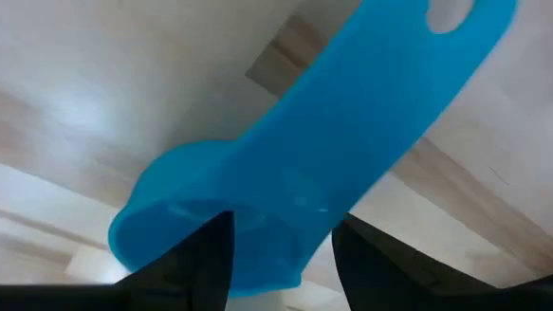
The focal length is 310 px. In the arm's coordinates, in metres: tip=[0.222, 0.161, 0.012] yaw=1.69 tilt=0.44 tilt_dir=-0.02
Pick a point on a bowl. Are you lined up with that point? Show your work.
Bowl: pixel (262, 223)
Spot straight below the gripper: (286, 225)
Gap right in the image: about -0.009 m
Gap up in the image: about 0.002 m
Image right, in the arm's axes = (cos(yaw), sin(yaw)) = (cos(1.69), sin(1.69)) = (-0.119, 0.993)
Image up, in the arm's axes = (-sin(yaw), cos(yaw)) = (-0.993, -0.119)
Move = gap right * image right + gap up * image up = -0.009 * (-0.119, 0.993) + 0.002 * (-0.993, -0.119) = (-0.001, -0.009) m
New position = tip + move = (0.222, 0.161) + (-0.001, -0.009) = (0.221, 0.152) m
Distance to move = sqrt((-0.001)^2 + (-0.009)^2) = 0.009 m
Lined up (within 0.02 m)? 0.009 < 0.02, so yes
